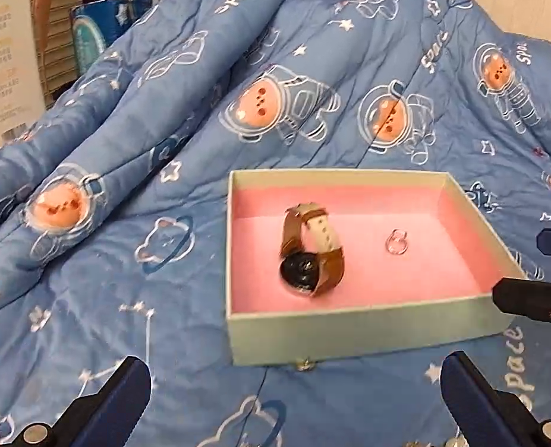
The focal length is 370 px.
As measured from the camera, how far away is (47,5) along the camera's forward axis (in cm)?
49.9

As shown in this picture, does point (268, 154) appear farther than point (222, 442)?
Yes

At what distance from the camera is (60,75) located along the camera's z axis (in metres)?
1.316

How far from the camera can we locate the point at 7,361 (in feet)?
0.560

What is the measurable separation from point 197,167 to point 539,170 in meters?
0.458

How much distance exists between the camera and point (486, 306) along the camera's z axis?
7.81 inches

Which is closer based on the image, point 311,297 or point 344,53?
point 311,297

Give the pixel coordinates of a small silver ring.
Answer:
(396, 241)

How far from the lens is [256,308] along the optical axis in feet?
0.801

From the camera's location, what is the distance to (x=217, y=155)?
329 millimetres

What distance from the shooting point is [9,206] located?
0.231 m

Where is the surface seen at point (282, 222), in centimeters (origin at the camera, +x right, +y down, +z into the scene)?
(0.6, -0.1, 32.0)

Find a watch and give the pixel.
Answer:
(312, 250)

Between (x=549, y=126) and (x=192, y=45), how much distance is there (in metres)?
0.485

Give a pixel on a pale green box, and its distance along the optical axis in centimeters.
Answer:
(355, 327), 19.5 centimeters

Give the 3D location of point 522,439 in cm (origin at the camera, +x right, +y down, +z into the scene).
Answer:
(5.3, 4.6, 5.5)

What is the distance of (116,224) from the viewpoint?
298mm

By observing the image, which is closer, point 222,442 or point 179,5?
point 222,442

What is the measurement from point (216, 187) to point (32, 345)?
0.702 ft

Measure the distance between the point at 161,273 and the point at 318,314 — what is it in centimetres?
13.3

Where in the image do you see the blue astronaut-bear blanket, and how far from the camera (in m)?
[59,327], 0.205 m
